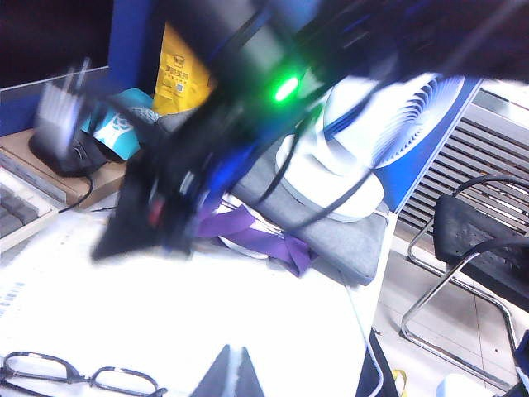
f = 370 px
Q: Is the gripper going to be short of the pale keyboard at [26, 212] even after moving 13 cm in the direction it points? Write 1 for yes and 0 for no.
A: 1
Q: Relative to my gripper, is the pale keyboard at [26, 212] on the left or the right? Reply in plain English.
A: With the gripper as reference, the pale keyboard at [26, 212] sits to the left.
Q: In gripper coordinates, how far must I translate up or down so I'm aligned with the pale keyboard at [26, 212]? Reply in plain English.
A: The up/down move of the end effector in its own frame that lines it up with the pale keyboard at [26, 212] is 14.7 cm down.
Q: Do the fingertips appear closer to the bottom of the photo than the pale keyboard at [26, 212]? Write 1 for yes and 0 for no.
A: 1.
